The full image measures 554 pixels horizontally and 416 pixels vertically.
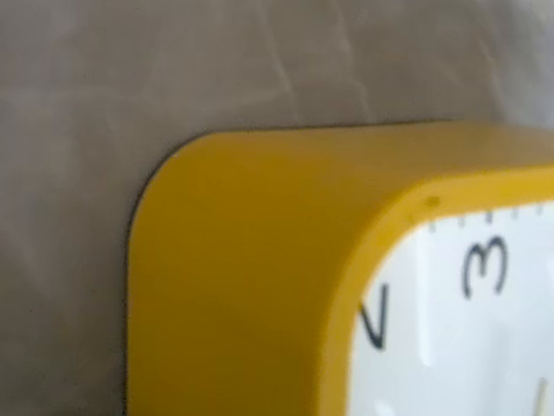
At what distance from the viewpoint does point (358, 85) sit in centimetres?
12.3

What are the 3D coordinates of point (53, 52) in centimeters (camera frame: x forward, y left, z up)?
(8.0, 3.3, 2.2)

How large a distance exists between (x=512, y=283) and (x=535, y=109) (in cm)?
7.1

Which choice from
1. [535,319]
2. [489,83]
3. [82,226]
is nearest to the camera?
[82,226]

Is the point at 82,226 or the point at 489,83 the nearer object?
the point at 82,226

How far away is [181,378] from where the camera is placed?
85 millimetres

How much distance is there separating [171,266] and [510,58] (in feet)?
0.34

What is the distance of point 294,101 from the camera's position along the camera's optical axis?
4.45 inches

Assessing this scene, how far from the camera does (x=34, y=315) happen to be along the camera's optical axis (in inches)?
3.36

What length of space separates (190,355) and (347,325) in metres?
0.03

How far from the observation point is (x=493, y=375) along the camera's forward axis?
10.9 cm

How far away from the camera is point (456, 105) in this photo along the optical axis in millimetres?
144

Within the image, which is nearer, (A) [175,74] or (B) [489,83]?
(A) [175,74]

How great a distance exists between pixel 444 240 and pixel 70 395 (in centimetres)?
6.1

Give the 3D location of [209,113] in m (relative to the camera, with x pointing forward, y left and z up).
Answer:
(0.101, 0.012, 0.015)

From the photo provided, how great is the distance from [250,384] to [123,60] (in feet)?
0.16

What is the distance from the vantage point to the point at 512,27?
0.15 m

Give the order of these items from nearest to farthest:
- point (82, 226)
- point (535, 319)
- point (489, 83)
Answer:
point (82, 226)
point (535, 319)
point (489, 83)

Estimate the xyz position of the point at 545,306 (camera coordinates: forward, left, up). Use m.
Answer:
(0.115, -0.041, -0.014)

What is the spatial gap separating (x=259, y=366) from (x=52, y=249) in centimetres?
3.6

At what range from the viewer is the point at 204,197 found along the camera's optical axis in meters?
0.08

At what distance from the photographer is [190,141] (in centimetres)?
9.9
